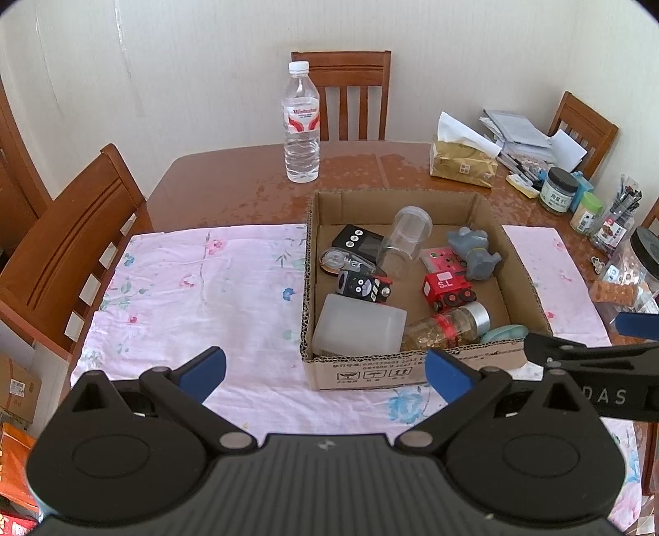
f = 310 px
**Camera distance of the red toy train located at [447, 289]? (Unit: inches)**
~12.7 in

**ok so the frosted white container located at [358, 328] and the gold tissue pack located at [463, 163], which one is further away from the camera in this shot**
the gold tissue pack

**Tell me how far into the scene the black toy car located at [363, 287] sits, measured from the camera. (Unit: inches)**
~12.0 in

**Which has the lower depth value, the silver-capped jar located at [449, 328] or the wooden table located at [230, 186]?**
the silver-capped jar

**How far back from the lens is the pink floral cloth located at [197, 289]? (Unit: inches)**
~15.2 in

**Between the open cardboard box located at [412, 373] and the point at [127, 78], what's the distance? (Unit: inches)**
~59.3 in

**how far is the black toy car located at [363, 287] from the frosted white container located at [358, 328] in real life
(Unit: inches)**
~1.7 in

